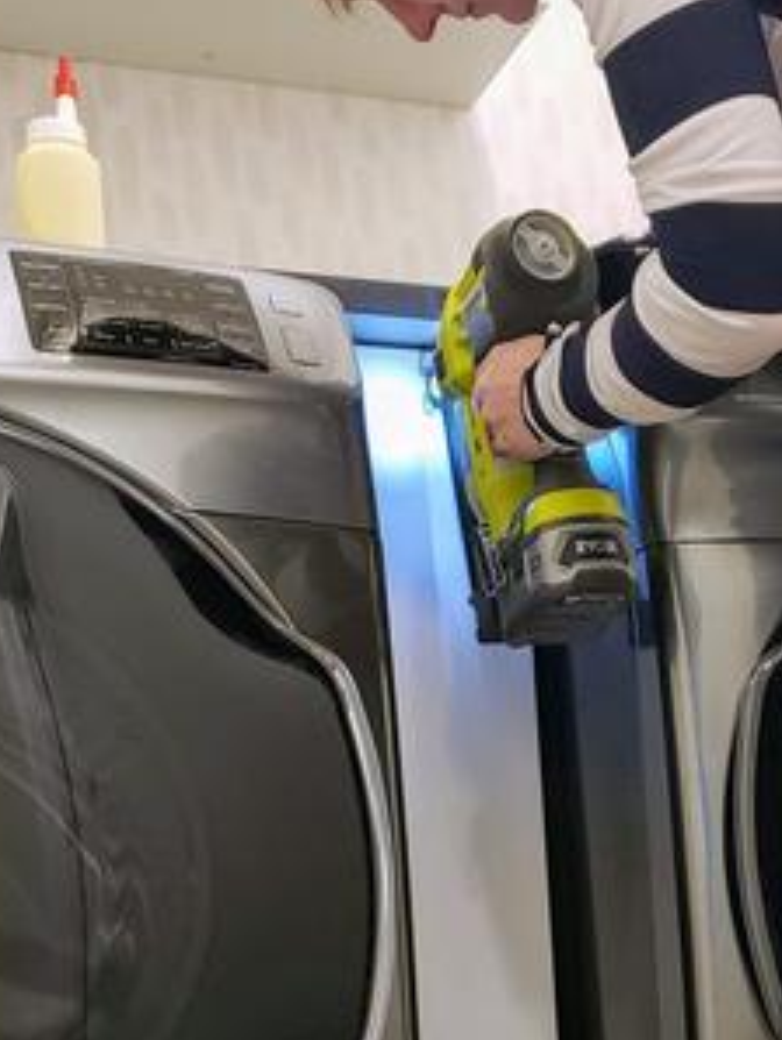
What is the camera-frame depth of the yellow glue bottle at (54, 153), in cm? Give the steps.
Opposite edges: (59, 58), (73, 248)
Physical size across the view ≈ 14.7 cm
Size in pixels = sqrt((73 - 59)^2 + (248 - 58)^2) = 191 px
Focal length ≈ 1890 px
Distance from the camera = focal length * physical size / size in pixels = 1890 * 14.7 / 191 = 145.5 cm
